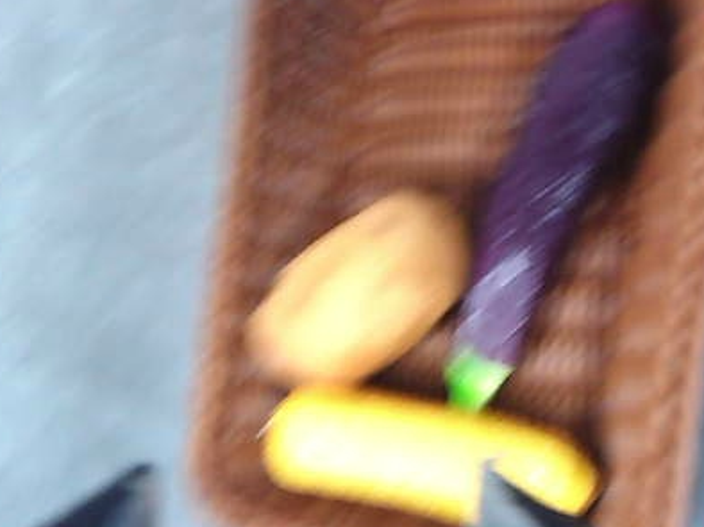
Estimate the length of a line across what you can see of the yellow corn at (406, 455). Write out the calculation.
Real span: about 13.4 cm
Opposite edges: (265, 427), (591, 493)
Span in pixels = sqrt((591 - 265)^2 + (493 - 427)^2) = 333 px
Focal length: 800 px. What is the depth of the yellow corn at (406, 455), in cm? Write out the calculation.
Depth = focal length * real span / span in pixels = 800 * 13.4 / 333 = 32.2 cm
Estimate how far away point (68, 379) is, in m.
0.47
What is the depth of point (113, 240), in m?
0.46
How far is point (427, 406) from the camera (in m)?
0.33
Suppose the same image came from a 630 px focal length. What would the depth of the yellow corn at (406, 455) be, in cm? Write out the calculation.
Depth = focal length * real span / span in pixels = 630 * 13.4 / 333 = 25.4 cm
